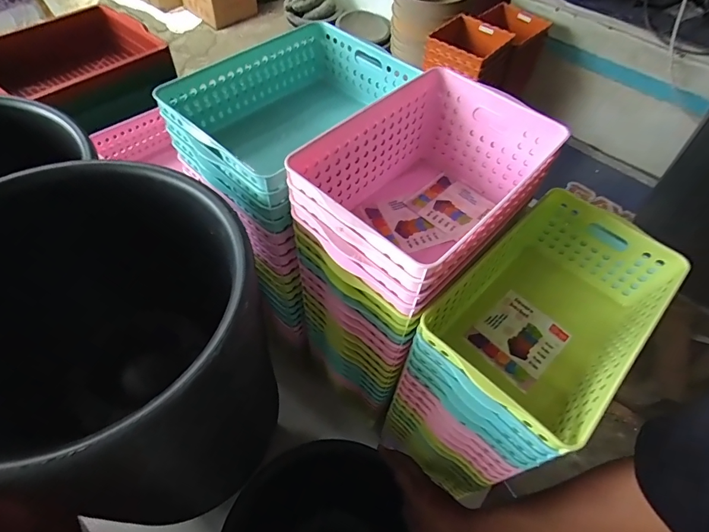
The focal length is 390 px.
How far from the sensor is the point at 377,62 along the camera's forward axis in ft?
1.840

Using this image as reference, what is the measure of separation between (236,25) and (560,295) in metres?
2.662

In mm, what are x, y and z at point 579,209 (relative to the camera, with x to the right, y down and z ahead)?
(273, -69, 479)

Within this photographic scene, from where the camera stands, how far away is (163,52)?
3.392 ft

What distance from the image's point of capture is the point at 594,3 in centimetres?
112.6

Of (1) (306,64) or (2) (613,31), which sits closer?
(1) (306,64)

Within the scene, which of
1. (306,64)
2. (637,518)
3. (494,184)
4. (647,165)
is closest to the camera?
(637,518)

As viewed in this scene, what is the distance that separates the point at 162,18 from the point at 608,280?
277.3cm

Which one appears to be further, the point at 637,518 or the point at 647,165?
the point at 647,165

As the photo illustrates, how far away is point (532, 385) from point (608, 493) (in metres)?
0.121

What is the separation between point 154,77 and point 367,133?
3.059 ft

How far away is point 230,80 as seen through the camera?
534 millimetres

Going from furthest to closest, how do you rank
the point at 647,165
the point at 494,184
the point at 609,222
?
the point at 647,165 → the point at 494,184 → the point at 609,222

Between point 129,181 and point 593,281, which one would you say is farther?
point 593,281

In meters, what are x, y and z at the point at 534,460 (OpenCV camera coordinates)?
(0.167, 0.181, 0.367)

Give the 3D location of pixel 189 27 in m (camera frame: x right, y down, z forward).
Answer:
(-1.007, -1.452, 2.405)

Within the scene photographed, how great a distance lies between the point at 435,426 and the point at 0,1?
2.254 metres

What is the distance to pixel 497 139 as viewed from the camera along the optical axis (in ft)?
1.560

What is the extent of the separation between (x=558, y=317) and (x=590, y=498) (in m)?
0.232

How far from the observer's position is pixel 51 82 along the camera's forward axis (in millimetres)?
1023

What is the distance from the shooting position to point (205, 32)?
7.604 ft

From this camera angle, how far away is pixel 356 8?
162.7cm

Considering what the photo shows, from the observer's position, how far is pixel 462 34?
3.700ft
